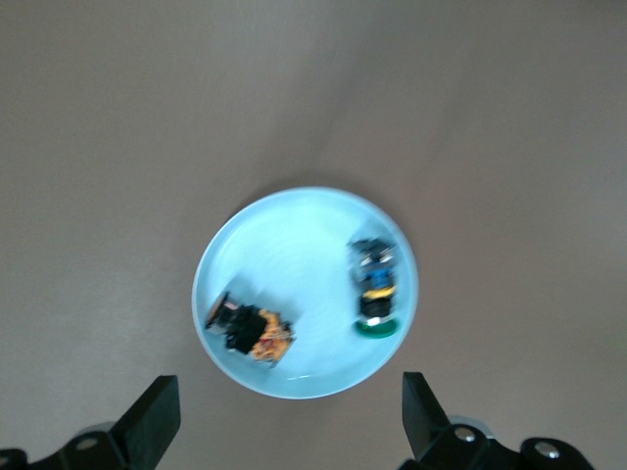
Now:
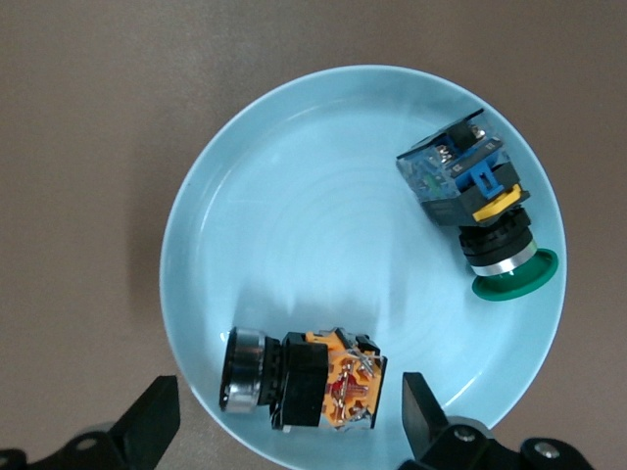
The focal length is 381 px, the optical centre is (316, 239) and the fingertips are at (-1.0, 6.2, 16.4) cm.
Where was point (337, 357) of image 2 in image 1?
[270, 328]
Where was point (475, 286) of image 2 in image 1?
[355, 324]
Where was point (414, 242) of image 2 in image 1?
[337, 287]
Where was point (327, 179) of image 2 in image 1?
[307, 237]
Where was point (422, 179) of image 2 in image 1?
[354, 260]
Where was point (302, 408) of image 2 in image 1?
[243, 344]
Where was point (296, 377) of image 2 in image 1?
[247, 329]
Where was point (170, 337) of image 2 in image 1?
[194, 285]
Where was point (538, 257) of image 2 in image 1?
[391, 323]
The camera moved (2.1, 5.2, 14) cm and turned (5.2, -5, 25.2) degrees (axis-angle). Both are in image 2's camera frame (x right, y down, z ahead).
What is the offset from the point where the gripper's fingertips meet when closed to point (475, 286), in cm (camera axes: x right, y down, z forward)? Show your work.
In image 1: (355, 324)
Lens distortion: small
With the camera's turn undone = (355, 324) rotated by (-5.2, 5, -25.2) degrees = (431, 328)
Shift in x = 431 - 475 = -44 px
Pixels from centre = 431 - 316 = 115 px
Depth = (focal length * move right - pixels from centre * move ahead) / shift = (381 * 2.1 - 115 * 14) / (-44) = (800.1 - 1610) / (-44) = -809.9 / (-44) = 18.4 cm
Right of the camera = (x - centre x) * depth / focal length = (475 - 316) * 18.4 / 381 = 7.7 cm
Down from the camera = (y - centre y) * depth / focal length = (286 - 239) * 18.4 / 381 = 2.3 cm
From the fingertips = (right, down, depth) - fingertips = (7.7, 2.3, 18.4) - (-1.0, 6.2, 16.4) = (8.7, -3.9, 2.0) cm
Is that point where the fingertips would close? no
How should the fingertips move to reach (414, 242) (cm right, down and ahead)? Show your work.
In image 1: (337, 287)
Lens distortion: small
With the camera's turn undone = (337, 287) rotated by (-5.2, 5, -25.2) degrees = (397, 301)
Shift in y = 301 - 242 = 59 px
Pixels from centre = 301 - 239 = 62 px
Depth = (focal length * move down - pixels from centre * move ahead) / shift = (381 * 5.2 - 62 * 14) / 59 = (1981.2 - 868) / 59 = 1113.2 / 59 = 18.9 cm
Right of the camera = (x - centre x) * depth / focal length = (414 - 316) * 18.9 / 381 = 4.9 cm
Down from the camera = (y - centre y) * depth / focal length = (242 - 239) * 18.9 / 381 = 0.1 cm
From the fingertips = (right, down, depth) - fingertips = (4.9, 0.1, 18.9) - (-1.0, 6.2, 16.4) = (5.9, -6.1, 2.5) cm
Is that point where the fingertips would close? no
